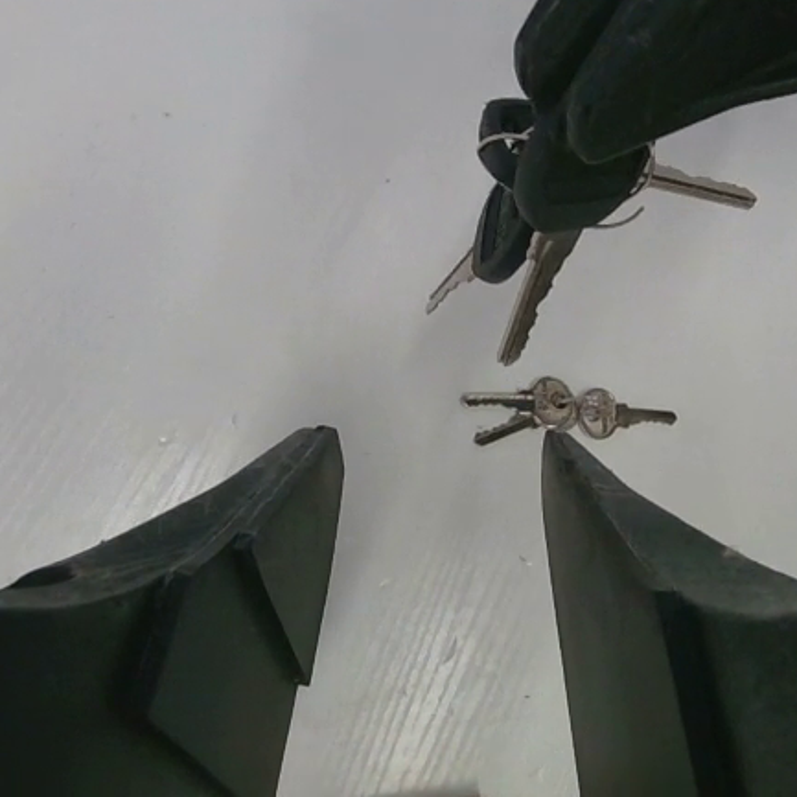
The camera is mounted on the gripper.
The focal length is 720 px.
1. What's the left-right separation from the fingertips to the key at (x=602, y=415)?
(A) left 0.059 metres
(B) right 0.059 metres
(B)
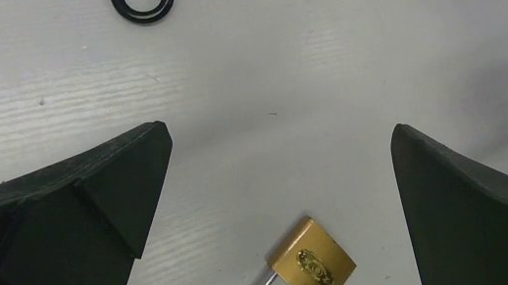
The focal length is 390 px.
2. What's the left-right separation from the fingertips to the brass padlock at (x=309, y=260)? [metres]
right 0.018 metres
